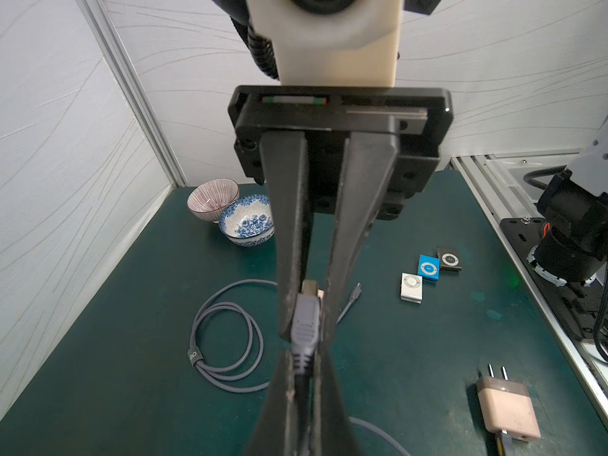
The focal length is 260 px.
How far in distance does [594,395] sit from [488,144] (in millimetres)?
464

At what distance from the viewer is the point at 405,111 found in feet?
0.341

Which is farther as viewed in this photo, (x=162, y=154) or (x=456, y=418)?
(x=162, y=154)

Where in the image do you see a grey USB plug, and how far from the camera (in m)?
[305,320], 0.094 m

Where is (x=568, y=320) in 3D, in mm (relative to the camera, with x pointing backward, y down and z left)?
(-339, 107, -328)

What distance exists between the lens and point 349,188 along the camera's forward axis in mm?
96

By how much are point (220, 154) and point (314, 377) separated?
0.675 meters

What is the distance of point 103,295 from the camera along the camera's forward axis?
463 millimetres

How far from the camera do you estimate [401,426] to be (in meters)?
0.291

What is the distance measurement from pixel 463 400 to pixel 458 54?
525 millimetres

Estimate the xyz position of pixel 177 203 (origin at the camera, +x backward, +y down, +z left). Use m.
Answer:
(-0.644, -0.059, 0.329)

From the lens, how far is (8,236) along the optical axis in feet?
1.180

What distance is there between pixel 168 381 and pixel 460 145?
0.703 m

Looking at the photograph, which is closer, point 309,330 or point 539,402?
point 309,330

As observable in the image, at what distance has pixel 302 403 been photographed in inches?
3.19

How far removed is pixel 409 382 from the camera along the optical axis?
0.319 meters

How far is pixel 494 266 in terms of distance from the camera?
16.24 inches

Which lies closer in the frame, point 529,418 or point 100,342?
point 529,418
